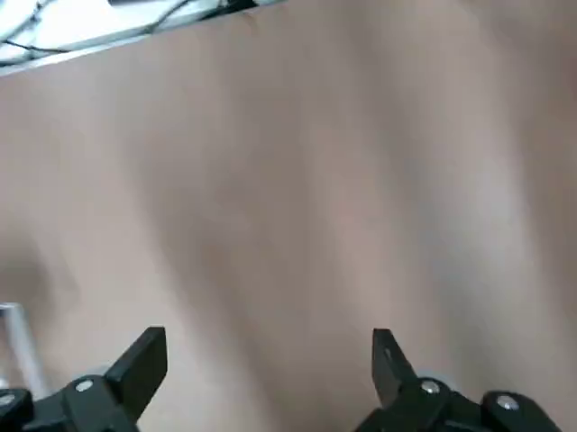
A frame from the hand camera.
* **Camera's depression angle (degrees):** 79
